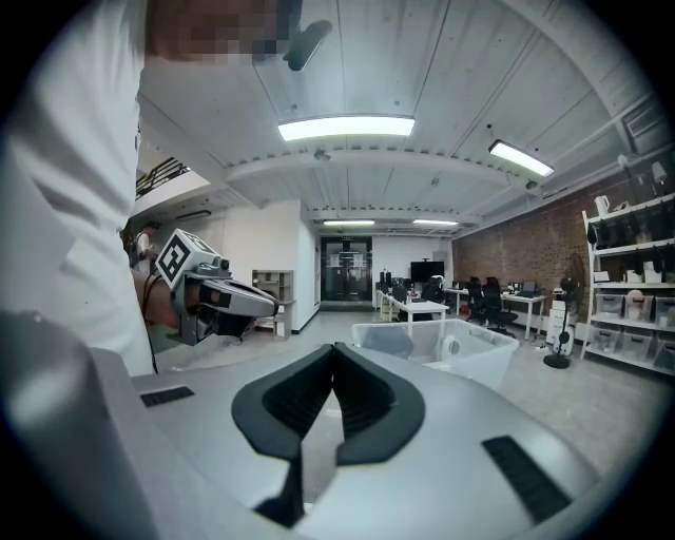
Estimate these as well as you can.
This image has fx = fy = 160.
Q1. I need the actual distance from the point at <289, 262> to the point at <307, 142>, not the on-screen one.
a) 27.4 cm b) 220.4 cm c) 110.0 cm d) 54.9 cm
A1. b) 220.4 cm

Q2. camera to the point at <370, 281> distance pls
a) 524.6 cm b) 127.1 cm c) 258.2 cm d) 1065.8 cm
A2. a) 524.6 cm

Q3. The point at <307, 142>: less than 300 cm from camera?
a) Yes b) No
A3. a) Yes

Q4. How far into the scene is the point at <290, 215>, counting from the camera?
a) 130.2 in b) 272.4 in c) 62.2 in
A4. a) 130.2 in

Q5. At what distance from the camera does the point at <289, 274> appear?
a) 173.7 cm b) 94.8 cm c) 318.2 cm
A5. c) 318.2 cm

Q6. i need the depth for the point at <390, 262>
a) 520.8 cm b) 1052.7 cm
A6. a) 520.8 cm

